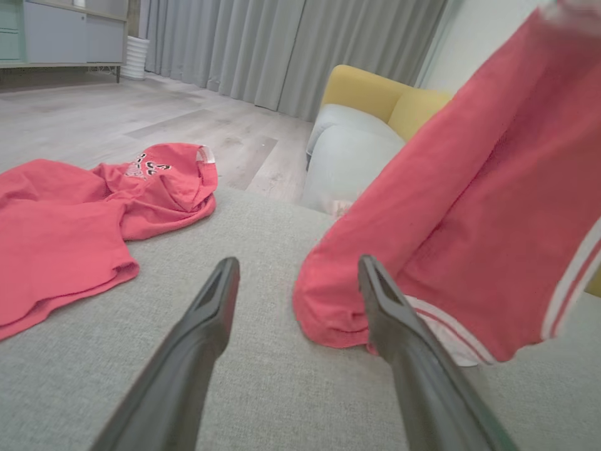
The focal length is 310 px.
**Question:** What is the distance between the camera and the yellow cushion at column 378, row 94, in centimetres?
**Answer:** About 280.6 cm

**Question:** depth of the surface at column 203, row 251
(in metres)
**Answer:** About 0.327 m

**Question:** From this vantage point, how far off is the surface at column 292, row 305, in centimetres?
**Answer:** About 29.0 cm

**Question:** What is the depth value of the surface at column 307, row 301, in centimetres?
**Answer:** About 26.5 cm

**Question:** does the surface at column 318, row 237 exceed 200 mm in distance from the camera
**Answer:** Yes

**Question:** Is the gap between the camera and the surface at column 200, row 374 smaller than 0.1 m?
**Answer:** Yes

